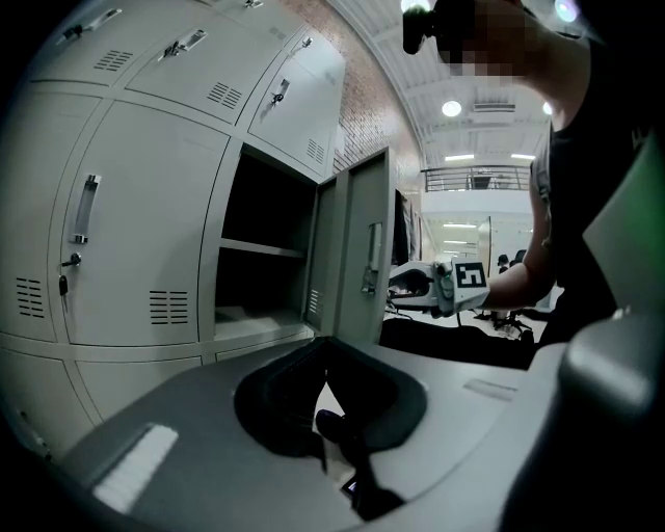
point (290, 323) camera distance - 0.423 metres.
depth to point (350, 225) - 0.307 metres.
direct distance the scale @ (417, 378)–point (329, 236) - Not in the image.
